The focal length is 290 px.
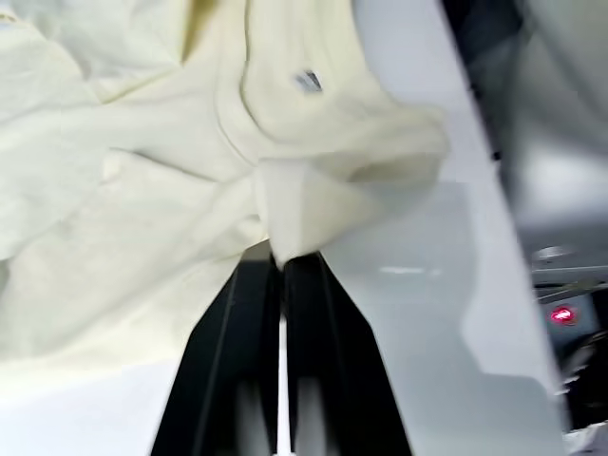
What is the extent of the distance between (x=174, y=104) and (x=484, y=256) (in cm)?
20.4

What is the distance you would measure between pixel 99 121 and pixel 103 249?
10.2 centimetres

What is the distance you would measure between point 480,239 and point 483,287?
21 mm

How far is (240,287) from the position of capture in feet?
0.22

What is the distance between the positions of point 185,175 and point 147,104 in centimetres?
7.3

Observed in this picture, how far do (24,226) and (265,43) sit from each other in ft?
0.62

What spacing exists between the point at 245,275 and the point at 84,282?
129 millimetres

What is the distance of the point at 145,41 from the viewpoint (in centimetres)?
20.9

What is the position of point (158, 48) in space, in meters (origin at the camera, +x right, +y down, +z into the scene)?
(-0.104, -0.138, 0.206)

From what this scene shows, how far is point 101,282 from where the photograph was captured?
0.15 metres

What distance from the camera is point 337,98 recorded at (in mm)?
162

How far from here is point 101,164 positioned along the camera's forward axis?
185 mm

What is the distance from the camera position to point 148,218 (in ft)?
0.53

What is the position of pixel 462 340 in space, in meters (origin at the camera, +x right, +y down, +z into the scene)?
(0.065, 0.041, 0.118)

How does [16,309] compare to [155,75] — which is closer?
[16,309]

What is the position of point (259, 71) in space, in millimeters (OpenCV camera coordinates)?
(-27, -106, 181)

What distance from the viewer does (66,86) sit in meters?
0.22

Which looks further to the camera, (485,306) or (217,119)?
(217,119)

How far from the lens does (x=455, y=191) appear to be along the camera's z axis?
133 mm

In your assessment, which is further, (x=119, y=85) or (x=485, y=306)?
(x=119, y=85)

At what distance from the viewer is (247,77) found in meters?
0.18
